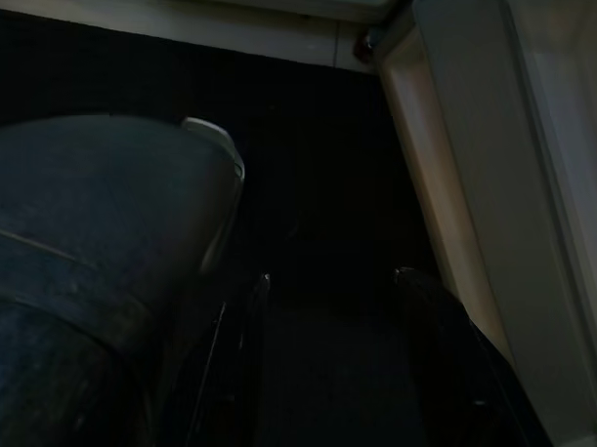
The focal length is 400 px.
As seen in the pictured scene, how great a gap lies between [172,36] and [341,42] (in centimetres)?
25.5

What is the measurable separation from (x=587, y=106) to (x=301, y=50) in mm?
408

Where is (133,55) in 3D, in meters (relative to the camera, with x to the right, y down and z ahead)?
(-0.238, -0.243, 0.565)

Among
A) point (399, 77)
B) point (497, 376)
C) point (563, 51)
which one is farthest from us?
point (399, 77)

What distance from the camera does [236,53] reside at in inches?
22.83

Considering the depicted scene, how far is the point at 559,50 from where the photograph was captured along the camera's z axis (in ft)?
0.996

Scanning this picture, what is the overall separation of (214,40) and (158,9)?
9.0 cm

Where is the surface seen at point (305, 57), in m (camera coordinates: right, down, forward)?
(0.010, -0.256, 0.605)

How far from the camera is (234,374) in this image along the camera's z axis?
70 mm

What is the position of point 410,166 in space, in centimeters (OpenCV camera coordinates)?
(14.6, -7.4, 51.4)

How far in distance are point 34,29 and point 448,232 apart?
24.70 inches

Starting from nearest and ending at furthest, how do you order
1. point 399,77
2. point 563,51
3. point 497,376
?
point 497,376 < point 563,51 < point 399,77

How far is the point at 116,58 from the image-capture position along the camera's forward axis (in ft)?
1.839

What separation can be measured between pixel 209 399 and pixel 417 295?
2.04 inches

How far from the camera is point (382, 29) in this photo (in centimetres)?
58.1

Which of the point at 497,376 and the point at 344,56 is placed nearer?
the point at 497,376

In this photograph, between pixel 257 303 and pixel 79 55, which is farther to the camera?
pixel 79 55

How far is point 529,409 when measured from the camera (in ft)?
0.214

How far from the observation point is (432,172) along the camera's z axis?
0.483 metres

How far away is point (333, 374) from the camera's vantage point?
0.586 m

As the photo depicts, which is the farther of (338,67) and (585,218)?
(338,67)

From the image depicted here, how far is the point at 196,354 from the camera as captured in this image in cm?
7.4
